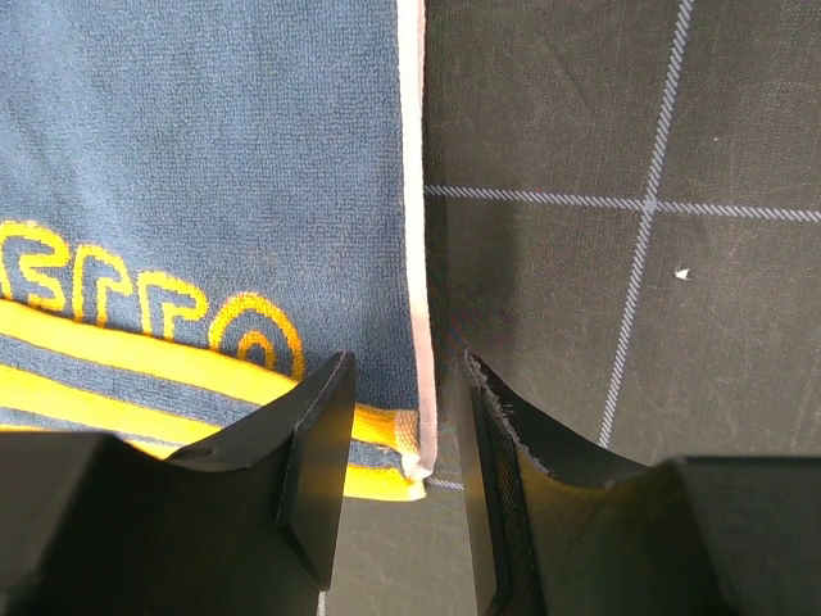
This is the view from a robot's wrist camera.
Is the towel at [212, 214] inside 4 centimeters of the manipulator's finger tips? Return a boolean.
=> False
